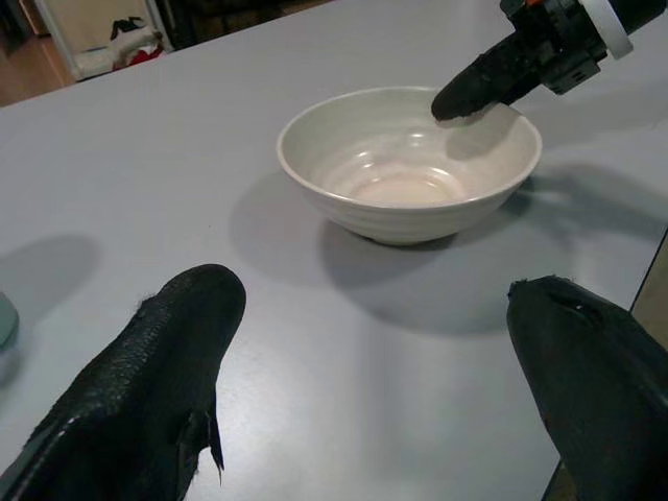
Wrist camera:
the surface at (143, 313) z-depth: 3 inches
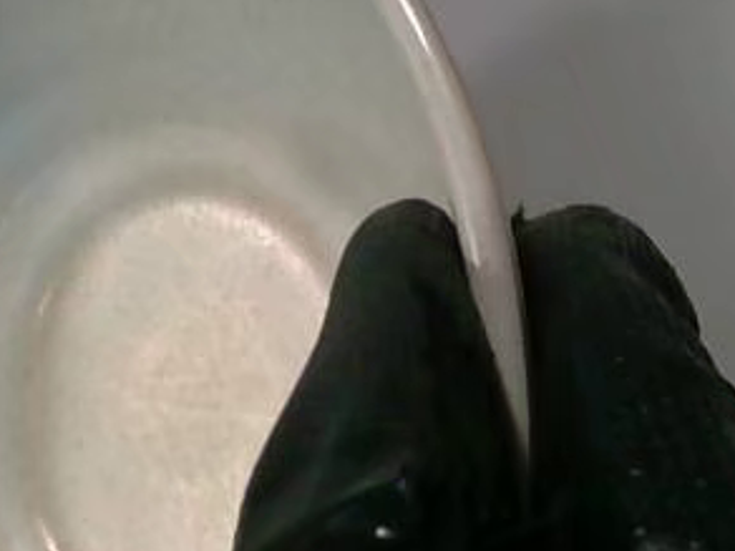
the surface at (215, 129) z-depth: 6 inches
